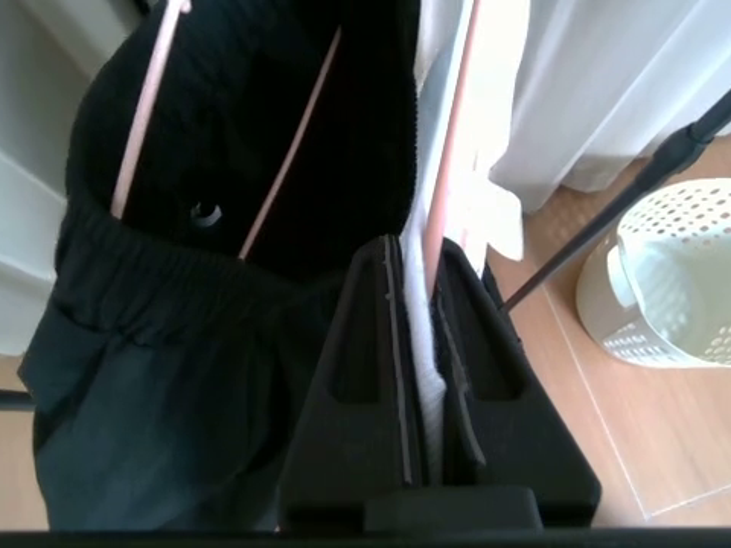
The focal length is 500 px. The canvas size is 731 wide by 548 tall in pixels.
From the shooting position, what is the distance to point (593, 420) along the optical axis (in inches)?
46.46

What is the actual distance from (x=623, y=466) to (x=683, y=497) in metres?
0.144

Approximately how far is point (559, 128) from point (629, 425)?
0.738 m

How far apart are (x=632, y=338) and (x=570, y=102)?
50.8cm

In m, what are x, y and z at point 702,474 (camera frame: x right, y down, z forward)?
(0.790, 0.469, 1.134)

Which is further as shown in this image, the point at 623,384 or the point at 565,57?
the point at 623,384

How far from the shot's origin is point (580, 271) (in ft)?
4.129

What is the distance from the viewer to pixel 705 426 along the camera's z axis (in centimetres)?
116.4

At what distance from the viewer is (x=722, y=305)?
3.769 ft

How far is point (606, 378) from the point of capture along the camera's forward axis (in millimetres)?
1210

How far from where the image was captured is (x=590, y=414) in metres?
1.186

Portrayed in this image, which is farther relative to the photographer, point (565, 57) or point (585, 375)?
point (585, 375)

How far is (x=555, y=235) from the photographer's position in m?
1.332

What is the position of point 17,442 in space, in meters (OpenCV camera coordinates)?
(-0.816, 0.396, 1.157)

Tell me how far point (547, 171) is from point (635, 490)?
0.768 meters

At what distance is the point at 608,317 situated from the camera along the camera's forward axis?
1072 mm

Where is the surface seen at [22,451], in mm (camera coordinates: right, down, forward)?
(-795, 411, 1141)

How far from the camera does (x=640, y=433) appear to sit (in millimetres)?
1167

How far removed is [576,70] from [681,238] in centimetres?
67.2

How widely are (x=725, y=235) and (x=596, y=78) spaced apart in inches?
24.38
